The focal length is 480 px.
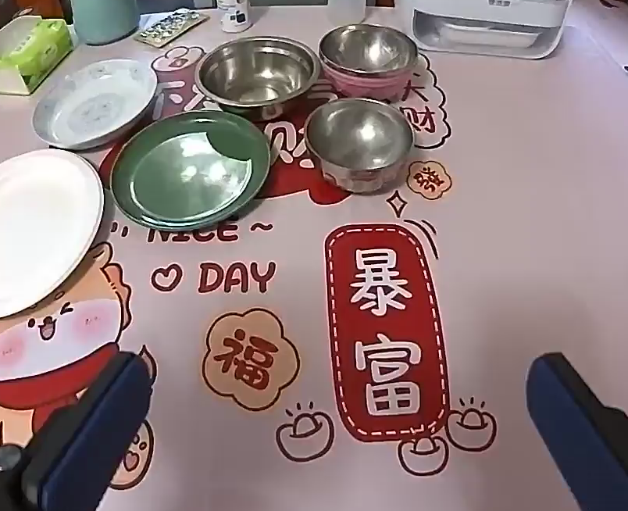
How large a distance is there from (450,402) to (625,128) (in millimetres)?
490

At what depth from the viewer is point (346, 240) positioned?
45.8cm

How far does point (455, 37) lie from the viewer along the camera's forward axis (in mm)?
620

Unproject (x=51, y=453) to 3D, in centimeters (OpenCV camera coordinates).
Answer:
(-5.1, 3.9, 7.7)

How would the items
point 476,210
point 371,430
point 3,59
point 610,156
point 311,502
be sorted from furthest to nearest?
point 3,59 → point 610,156 → point 476,210 → point 371,430 → point 311,502

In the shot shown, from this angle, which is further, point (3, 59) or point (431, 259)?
point (3, 59)

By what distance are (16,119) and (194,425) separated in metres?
0.517

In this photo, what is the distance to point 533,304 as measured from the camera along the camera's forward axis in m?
0.415

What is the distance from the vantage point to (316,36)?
2.208 feet

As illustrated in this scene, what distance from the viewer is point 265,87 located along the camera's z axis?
0.584m

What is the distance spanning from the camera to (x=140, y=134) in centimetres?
52.0

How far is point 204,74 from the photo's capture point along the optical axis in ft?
1.786

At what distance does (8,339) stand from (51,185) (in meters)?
0.196

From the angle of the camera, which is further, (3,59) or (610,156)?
(3,59)

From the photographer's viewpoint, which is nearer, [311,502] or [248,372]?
[311,502]

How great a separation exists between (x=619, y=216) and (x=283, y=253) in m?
0.387

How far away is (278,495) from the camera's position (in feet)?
1.073

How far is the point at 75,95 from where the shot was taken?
582mm

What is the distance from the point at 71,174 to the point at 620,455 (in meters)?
0.563

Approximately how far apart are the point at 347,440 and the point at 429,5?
54.4cm

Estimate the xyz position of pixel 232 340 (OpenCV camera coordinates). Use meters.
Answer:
(-0.070, 0.073, 0.400)

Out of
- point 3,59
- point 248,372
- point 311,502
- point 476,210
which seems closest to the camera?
point 311,502

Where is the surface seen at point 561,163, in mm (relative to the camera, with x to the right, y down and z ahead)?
(303, -109, 520)
